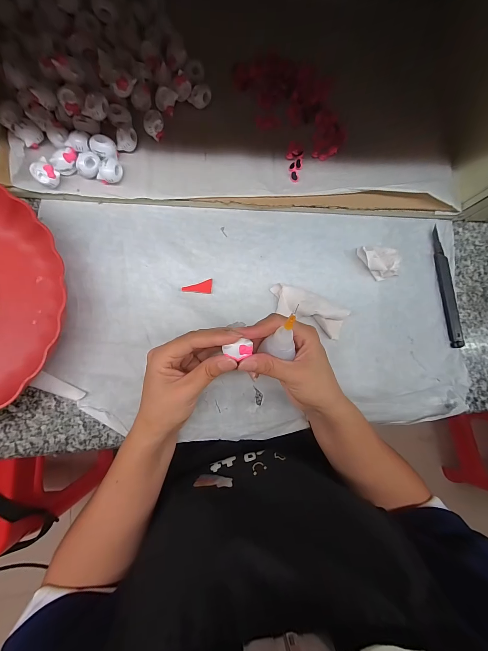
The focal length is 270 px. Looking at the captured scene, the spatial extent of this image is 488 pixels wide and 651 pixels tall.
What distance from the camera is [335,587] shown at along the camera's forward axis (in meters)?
0.178

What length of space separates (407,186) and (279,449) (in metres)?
0.353

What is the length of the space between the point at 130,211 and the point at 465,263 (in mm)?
440

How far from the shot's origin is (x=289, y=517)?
227mm

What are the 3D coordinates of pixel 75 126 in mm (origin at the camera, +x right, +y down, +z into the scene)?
(-180, -212, 286)

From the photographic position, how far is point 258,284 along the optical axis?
12.51 inches

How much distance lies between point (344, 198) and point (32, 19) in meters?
0.386

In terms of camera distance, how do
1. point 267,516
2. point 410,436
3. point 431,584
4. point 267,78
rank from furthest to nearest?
point 410,436, point 267,78, point 267,516, point 431,584

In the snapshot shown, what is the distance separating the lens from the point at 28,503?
52.3 cm

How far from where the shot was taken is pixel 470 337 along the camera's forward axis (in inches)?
14.00

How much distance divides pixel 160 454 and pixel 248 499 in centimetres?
9.5

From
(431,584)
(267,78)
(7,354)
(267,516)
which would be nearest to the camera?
(431,584)

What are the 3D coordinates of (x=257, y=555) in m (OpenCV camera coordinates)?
(0.010, 0.172, 0.200)

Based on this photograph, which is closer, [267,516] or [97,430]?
[267,516]

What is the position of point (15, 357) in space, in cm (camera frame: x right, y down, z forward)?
(-23.5, 3.3, 27.6)

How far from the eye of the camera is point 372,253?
0.322 m

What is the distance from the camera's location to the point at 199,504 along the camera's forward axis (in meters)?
0.255

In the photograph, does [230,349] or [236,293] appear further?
[236,293]

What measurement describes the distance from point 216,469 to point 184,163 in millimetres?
356

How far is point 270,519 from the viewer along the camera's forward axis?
22.8 cm

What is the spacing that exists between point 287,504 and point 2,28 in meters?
0.549

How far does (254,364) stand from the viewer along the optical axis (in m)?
0.225
